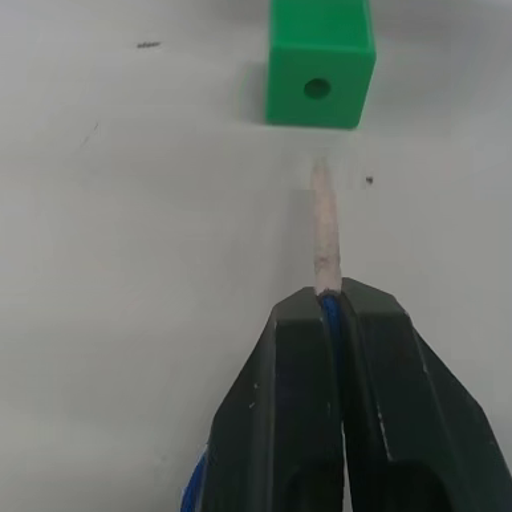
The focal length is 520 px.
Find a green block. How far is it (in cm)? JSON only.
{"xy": [317, 56], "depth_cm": 13.6}
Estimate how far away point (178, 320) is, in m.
0.12
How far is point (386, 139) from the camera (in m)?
0.16
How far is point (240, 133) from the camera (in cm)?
15.8
